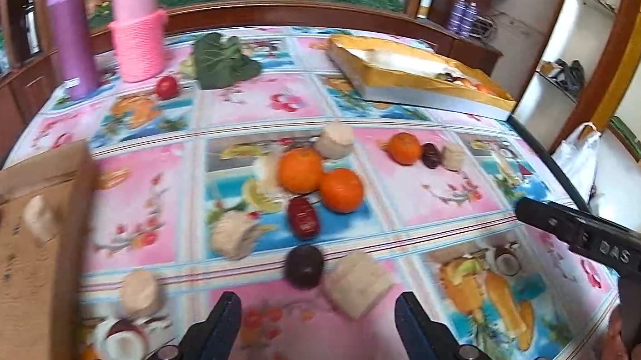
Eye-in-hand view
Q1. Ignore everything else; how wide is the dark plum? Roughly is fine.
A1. It measures about 23 millimetres.

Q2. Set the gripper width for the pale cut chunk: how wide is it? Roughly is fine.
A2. 36 millimetres, roughly.

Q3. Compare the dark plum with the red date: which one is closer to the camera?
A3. The dark plum is nearer.

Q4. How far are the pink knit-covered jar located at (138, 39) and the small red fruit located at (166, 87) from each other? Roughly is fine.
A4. Somewhere around 113 millimetres.

